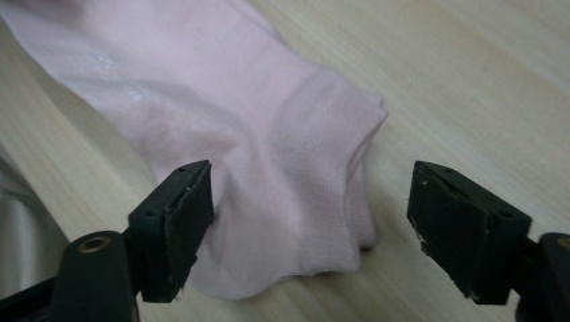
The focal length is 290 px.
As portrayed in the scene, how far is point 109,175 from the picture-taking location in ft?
0.413

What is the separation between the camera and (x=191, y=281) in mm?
109

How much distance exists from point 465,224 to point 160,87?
102 millimetres

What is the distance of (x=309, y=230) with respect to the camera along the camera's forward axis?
0.107m

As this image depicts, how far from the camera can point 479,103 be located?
0.123 m

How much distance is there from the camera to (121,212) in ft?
0.398

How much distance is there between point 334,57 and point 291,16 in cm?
3.0

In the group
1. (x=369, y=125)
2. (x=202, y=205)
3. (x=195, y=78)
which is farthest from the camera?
(x=195, y=78)

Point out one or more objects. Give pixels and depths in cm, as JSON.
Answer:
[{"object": "ribbed cuff", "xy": [323, 167], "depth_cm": 10.5}]

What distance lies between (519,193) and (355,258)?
71 millimetres

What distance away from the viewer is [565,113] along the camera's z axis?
0.120 metres

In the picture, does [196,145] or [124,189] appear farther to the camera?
[124,189]

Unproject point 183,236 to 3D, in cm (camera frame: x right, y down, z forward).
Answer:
(-2.5, 1.9, 7.1)

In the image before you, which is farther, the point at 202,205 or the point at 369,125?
the point at 369,125

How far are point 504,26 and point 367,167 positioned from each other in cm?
9.3

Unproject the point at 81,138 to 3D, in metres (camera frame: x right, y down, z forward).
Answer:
(-0.092, -0.010, 0.131)

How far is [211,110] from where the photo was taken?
0.350 ft

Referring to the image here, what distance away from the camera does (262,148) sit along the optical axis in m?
0.117
